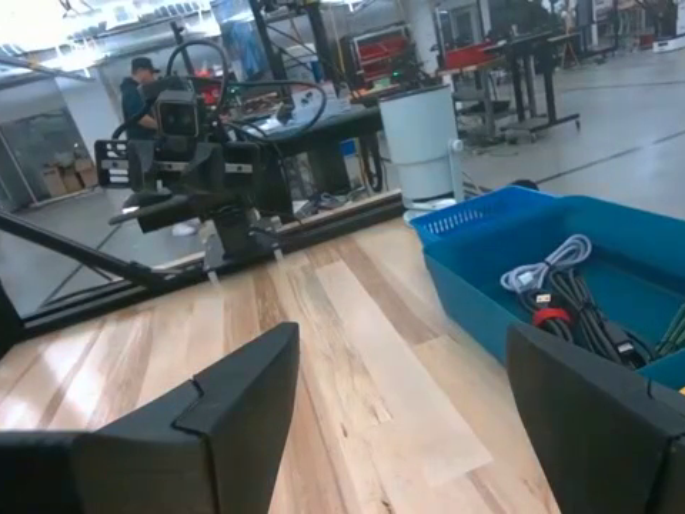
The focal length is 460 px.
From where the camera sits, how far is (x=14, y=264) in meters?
4.209

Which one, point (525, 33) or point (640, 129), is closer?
point (640, 129)

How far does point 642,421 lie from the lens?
2.42 inches

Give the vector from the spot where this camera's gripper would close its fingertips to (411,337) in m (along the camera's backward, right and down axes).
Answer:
(-0.332, 0.052, 0.058)

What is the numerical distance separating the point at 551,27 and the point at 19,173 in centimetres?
525.0

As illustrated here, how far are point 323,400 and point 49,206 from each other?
187.47 inches

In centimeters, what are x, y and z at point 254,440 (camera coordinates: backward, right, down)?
(-7.7, -1.4, 3.0)

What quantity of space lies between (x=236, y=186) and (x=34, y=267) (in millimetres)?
4393

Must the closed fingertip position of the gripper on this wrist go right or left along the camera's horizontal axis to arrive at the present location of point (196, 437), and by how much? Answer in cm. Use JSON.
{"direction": "left", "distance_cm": 3.3}

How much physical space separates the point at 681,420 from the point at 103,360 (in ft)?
2.041

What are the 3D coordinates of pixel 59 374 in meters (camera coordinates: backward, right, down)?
(-0.572, -0.345, 0.143)

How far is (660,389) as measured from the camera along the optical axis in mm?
71

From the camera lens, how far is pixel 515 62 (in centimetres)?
468.2

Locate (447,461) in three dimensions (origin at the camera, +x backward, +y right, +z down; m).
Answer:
(-0.296, 0.068, 0.133)

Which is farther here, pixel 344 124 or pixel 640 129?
pixel 640 129

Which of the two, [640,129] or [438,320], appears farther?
[640,129]

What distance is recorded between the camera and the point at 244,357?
0.279ft

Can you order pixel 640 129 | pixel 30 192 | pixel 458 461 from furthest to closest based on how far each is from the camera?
pixel 30 192, pixel 640 129, pixel 458 461

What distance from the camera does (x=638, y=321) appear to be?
1.206 ft

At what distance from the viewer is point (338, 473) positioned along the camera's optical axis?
312 mm

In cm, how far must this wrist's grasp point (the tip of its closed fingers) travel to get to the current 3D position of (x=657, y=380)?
20.5

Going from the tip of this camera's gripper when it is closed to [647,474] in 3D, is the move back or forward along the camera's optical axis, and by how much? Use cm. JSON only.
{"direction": "back", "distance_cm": 4.8}

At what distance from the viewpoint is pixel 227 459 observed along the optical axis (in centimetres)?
6.6

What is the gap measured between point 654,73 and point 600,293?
6.474 meters

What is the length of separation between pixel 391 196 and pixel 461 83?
15.153ft

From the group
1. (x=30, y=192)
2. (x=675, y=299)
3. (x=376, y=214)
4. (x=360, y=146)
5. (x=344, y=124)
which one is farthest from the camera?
(x=30, y=192)

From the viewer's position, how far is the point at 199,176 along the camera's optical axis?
548 millimetres
